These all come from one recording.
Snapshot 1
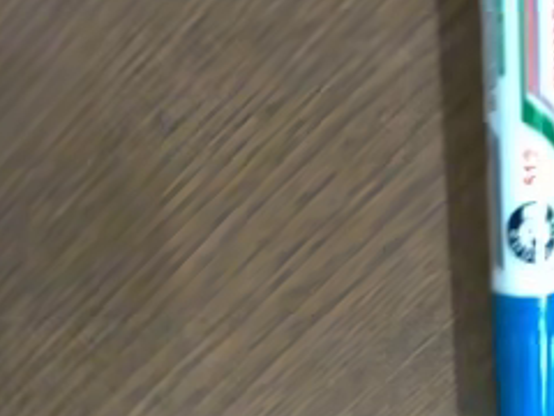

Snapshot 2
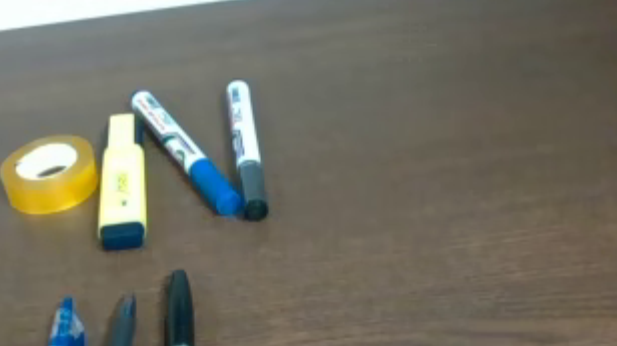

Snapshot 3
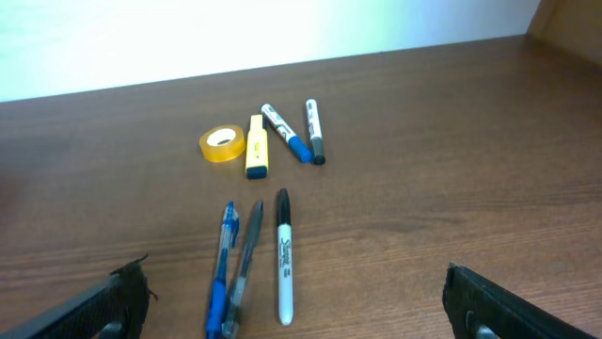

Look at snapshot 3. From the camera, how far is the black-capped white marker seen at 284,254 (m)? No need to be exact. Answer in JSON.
{"estimate_m": 0.26}
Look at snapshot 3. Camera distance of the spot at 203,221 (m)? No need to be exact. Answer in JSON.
{"estimate_m": 0.31}
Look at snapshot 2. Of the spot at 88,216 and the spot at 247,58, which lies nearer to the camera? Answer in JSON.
{"estimate": "spot at 88,216"}
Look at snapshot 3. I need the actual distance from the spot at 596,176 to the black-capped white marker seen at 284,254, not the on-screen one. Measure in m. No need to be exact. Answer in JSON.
{"estimate_m": 0.33}
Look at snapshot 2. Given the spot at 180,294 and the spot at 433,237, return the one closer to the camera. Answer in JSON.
{"estimate": "spot at 180,294"}
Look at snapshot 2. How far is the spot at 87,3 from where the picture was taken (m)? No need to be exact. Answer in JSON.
{"estimate_m": 0.58}
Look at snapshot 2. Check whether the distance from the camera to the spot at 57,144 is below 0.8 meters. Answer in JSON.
{"estimate": true}
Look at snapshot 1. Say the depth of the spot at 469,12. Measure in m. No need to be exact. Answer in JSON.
{"estimate_m": 0.16}
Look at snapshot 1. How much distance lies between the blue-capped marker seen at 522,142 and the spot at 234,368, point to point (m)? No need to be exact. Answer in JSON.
{"estimate_m": 0.09}
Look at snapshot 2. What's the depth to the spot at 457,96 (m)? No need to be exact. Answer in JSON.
{"estimate_m": 0.47}
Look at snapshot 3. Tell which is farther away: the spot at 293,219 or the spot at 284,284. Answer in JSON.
{"estimate": "spot at 293,219"}
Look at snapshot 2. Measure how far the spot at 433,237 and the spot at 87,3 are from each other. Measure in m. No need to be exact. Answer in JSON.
{"estimate_m": 0.39}
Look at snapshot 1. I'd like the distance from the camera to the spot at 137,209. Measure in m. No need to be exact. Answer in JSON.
{"estimate_m": 0.18}
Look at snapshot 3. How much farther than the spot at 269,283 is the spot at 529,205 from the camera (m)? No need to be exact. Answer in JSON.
{"estimate_m": 0.04}
